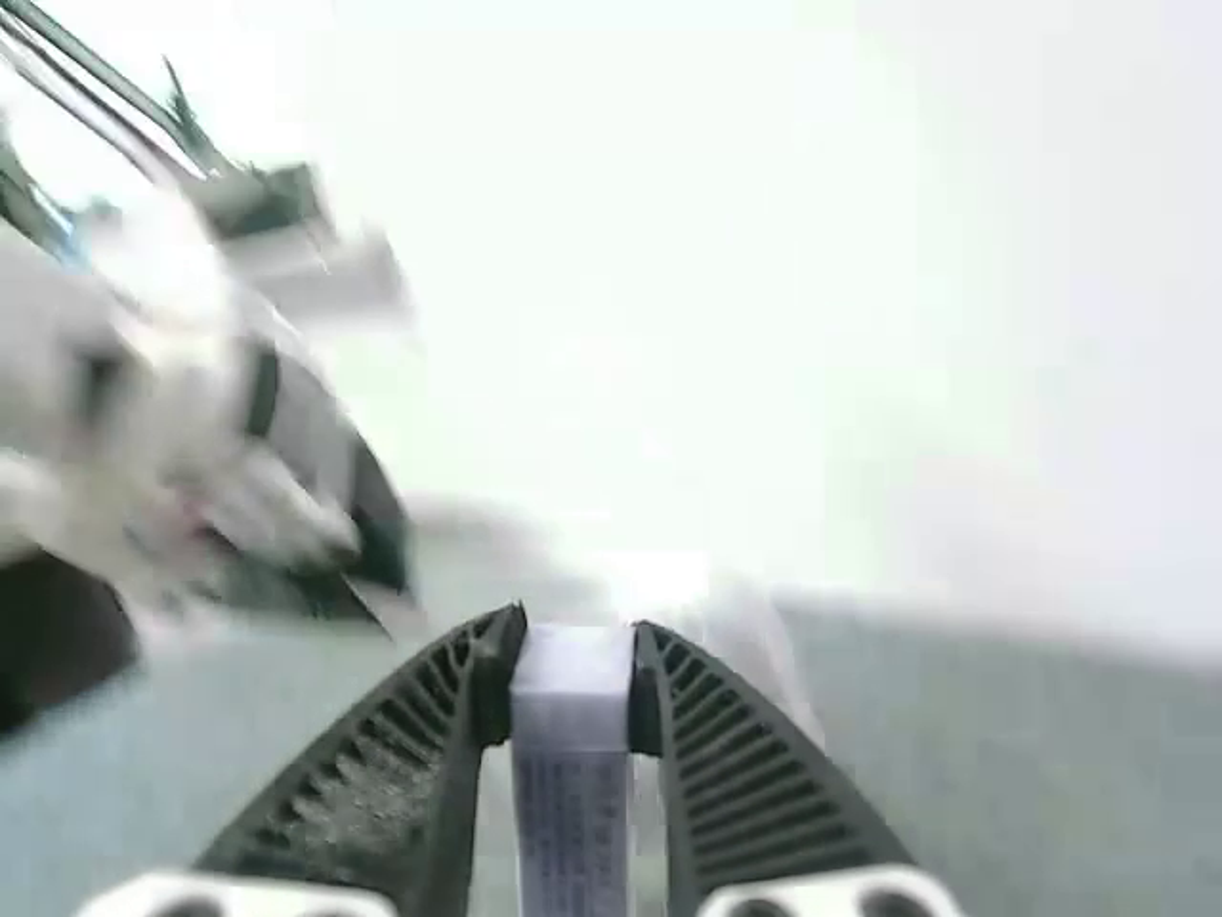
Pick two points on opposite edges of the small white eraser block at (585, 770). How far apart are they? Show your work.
Physical size ~ 1.7 cm
Endpoints: (512, 770), (632, 770)
Size in pixels = 632 - 512 = 120 px
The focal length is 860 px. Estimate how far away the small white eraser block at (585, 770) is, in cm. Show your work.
Distance from the camera = focal length * physical size / size in pixels = 860 * 1.7 / 120 = 12.2 cm
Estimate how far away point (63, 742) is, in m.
0.603
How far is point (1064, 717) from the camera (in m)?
0.453
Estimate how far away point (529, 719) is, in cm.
11.6
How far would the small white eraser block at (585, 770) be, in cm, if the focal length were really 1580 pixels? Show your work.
Distance from the camera = focal length * physical size / size in pixels = 1580 * 1.7 / 120 = 22.4 cm
